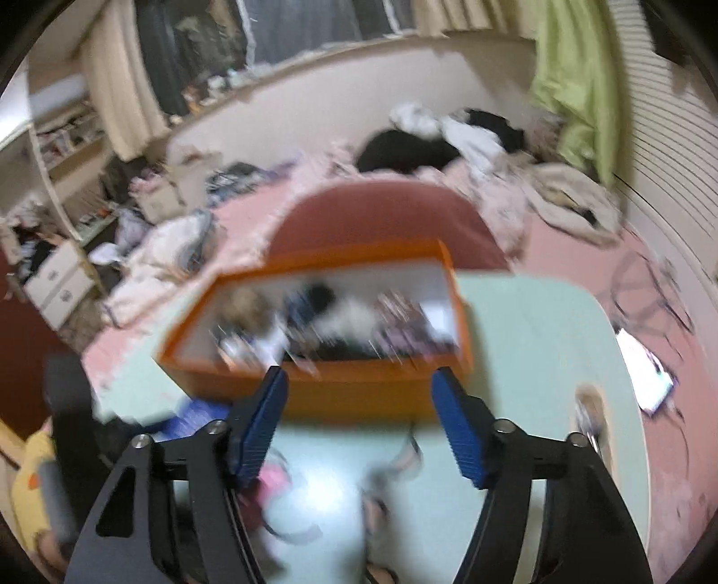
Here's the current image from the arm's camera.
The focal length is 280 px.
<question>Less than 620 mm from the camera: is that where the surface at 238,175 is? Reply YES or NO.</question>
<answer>NO</answer>
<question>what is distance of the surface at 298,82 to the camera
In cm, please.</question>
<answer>101.4 cm</answer>
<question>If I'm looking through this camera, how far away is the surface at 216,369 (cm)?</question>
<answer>16.8 cm</answer>
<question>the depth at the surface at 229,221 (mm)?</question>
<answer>1065 mm</answer>
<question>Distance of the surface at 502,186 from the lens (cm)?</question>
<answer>69.8 cm</answer>
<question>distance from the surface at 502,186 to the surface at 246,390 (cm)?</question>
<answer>84.1 cm</answer>
